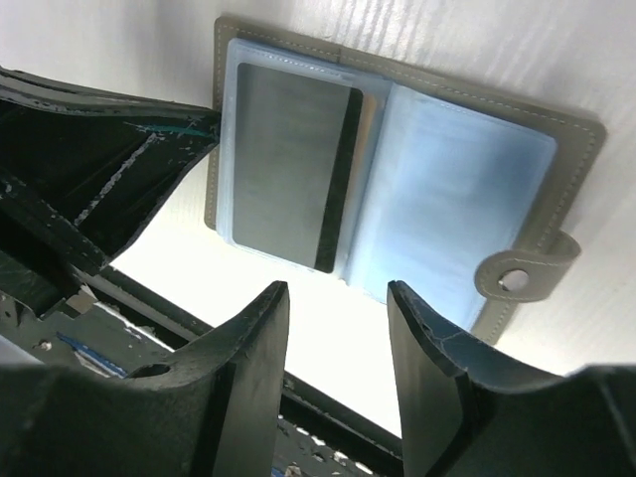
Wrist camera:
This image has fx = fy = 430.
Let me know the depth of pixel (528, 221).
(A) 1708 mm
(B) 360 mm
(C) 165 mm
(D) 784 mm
(C)
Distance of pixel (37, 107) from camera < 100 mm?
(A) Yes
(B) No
(B)
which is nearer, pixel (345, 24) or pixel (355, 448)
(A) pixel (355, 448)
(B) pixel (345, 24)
(B)
